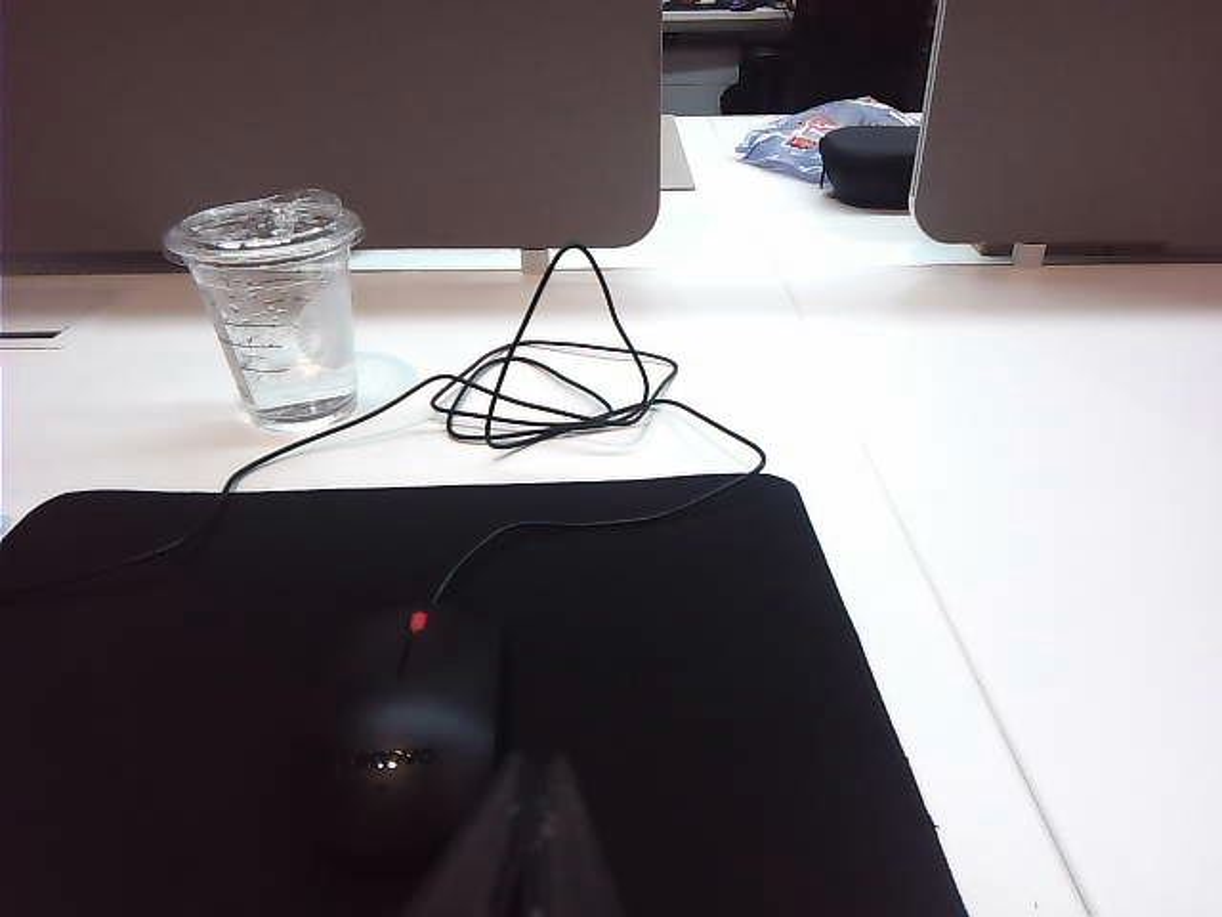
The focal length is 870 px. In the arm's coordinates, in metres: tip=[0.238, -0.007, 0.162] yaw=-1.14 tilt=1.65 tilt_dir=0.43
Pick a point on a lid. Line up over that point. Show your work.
Lid: at (266, 224)
Spot straight below the gripper: below the image
Gap right in the image ≈ -0.182 m
Gap up in the image ≈ 0.382 m
Image right, in the arm's axes = (cos(yaw), sin(yaw)) = (cos(-1.14), sin(-1.14)) = (0.418, -0.909)
Image up, in the arm's axes = (-sin(yaw), cos(yaw)) = (0.909, 0.418)
Move = gap right * image right + gap up * image up = -0.182 * (0.418, -0.909) + 0.382 * (0.909, 0.418) = (0.271, 0.325) m
New position = tip + move = (0.238, -0.007) + (0.271, 0.325) = (0.509, 0.318) m
Length of the move = sqrt(0.271^2 + 0.325^2) = 0.423 m
Lined up before moving (within 0.02 m)? 0.423 >= 0.02, so no
